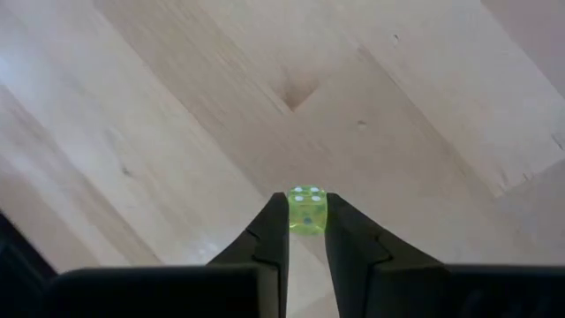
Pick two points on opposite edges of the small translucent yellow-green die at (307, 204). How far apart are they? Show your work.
Physical size ≈ 1.8 cm
Opposite edges: (307, 185), (307, 234)
Size in pixels = 234 − 185 = 49 px
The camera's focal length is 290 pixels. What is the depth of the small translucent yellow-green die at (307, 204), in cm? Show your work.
Distance = focal length × physical size / size in pixels = 290 × 1.8 / 49 = 10.7 cm
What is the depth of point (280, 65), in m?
0.15
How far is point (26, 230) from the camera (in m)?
0.23
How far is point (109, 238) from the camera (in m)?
0.21
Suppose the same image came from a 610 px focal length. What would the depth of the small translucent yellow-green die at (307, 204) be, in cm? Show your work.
Distance = focal length × physical size / size in pixels = 610 × 1.8 / 49 = 22.4 cm
